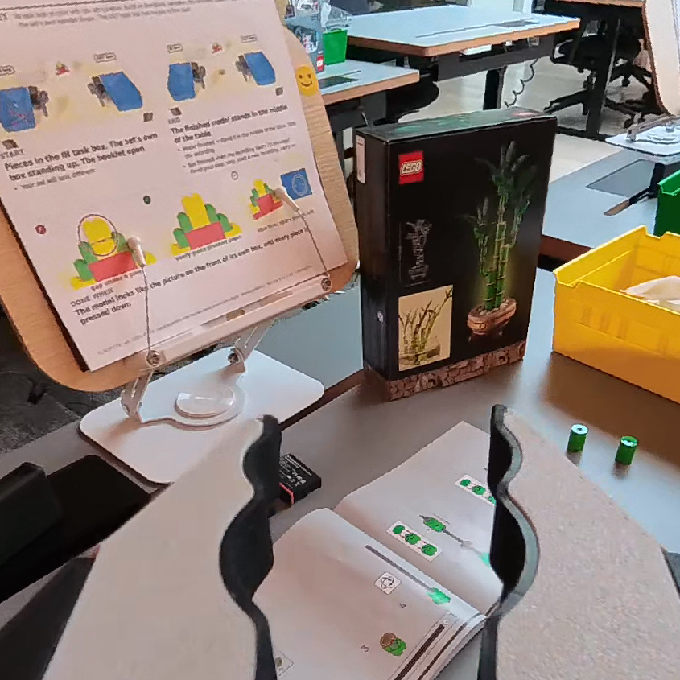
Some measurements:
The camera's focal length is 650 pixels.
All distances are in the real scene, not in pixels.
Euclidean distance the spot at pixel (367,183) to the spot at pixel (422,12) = 125 inches
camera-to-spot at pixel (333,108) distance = 96 inches
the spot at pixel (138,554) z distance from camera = 4 inches
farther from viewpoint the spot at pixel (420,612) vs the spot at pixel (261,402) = the spot at pixel (261,402)
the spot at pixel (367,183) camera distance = 25 inches
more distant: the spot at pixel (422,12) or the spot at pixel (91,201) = the spot at pixel (422,12)
